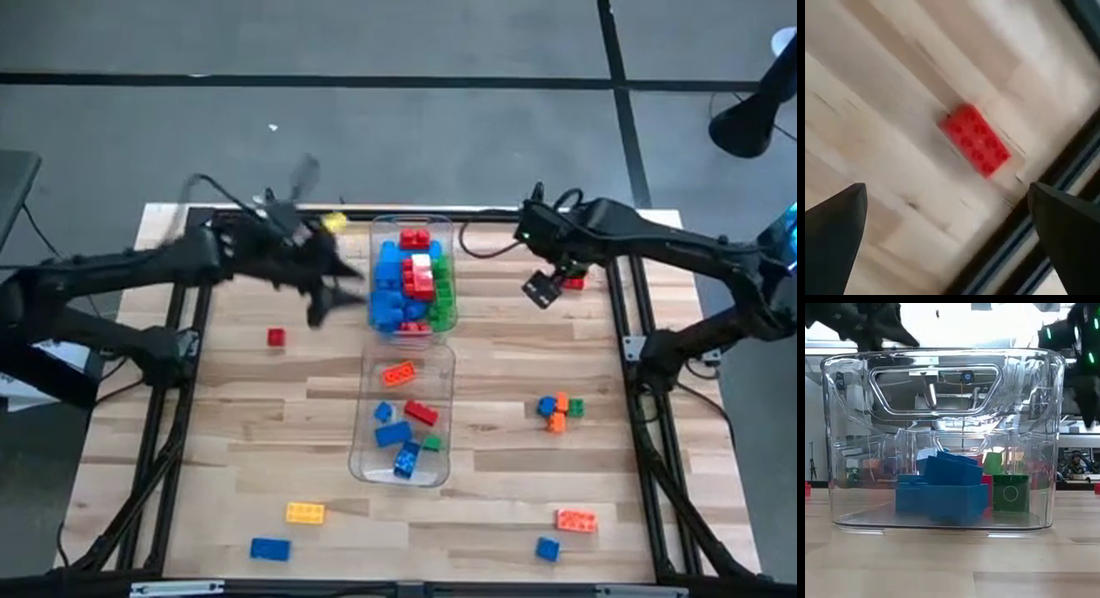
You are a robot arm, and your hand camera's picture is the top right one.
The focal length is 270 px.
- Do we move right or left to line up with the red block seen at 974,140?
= right
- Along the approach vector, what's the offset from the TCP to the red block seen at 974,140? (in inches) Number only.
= 5.2
